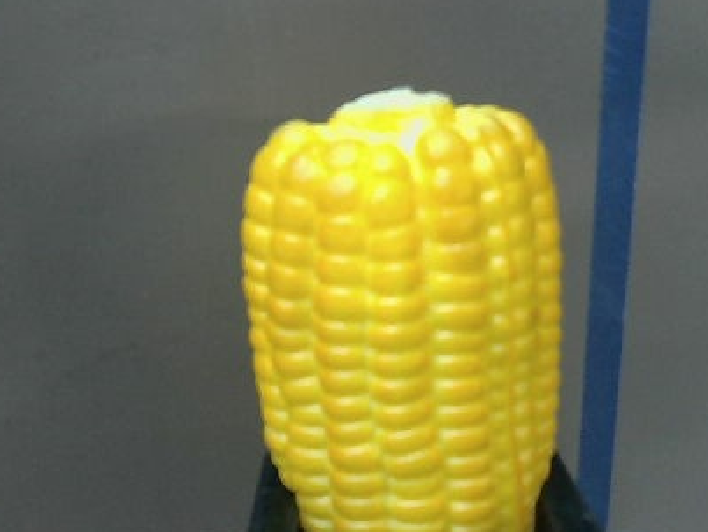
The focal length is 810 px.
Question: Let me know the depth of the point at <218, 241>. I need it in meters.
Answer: Its depth is about 0.170 meters.

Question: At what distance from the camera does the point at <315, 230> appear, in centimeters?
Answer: 11.1 centimeters from the camera.

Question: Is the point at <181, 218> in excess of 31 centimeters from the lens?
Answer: no

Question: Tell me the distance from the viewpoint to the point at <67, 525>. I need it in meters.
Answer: I'd say 0.190 meters.

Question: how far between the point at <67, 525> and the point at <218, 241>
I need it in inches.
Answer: It's about 3.0 inches.

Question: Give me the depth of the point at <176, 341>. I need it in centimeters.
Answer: About 17.7 centimeters from the camera.

